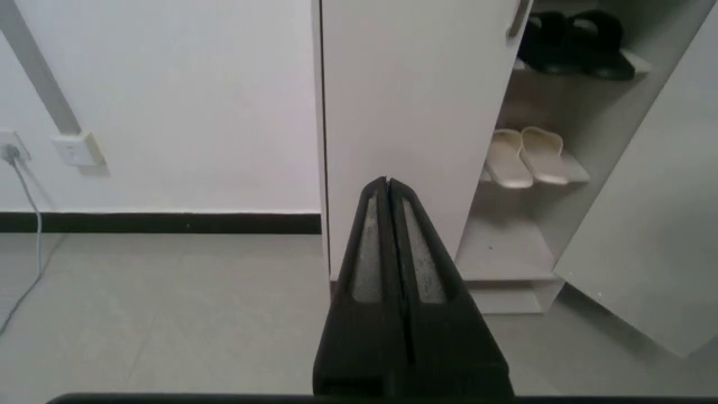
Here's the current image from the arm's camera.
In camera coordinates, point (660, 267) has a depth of 60.1 cm.
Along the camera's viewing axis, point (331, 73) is 45.4 cm out.
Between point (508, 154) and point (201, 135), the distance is 65.4 cm.
